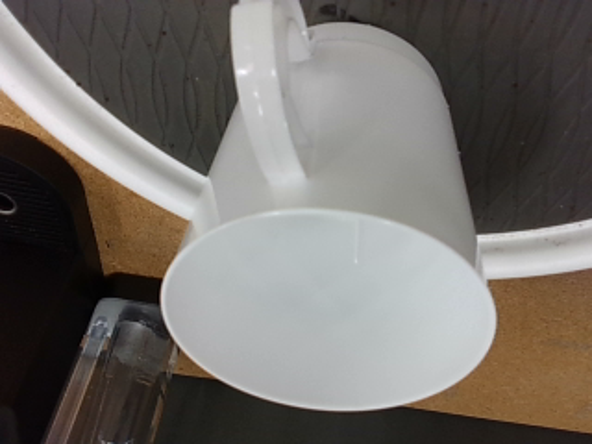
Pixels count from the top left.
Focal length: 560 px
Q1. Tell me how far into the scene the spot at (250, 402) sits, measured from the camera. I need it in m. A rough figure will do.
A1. 0.72 meters

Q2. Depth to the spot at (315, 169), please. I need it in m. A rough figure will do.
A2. 0.11 meters

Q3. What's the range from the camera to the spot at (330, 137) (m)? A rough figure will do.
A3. 0.12 meters

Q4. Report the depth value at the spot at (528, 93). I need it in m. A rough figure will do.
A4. 0.17 meters

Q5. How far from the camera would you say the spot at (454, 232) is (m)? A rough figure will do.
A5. 0.11 meters

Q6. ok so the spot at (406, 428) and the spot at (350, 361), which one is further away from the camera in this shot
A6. the spot at (406, 428)

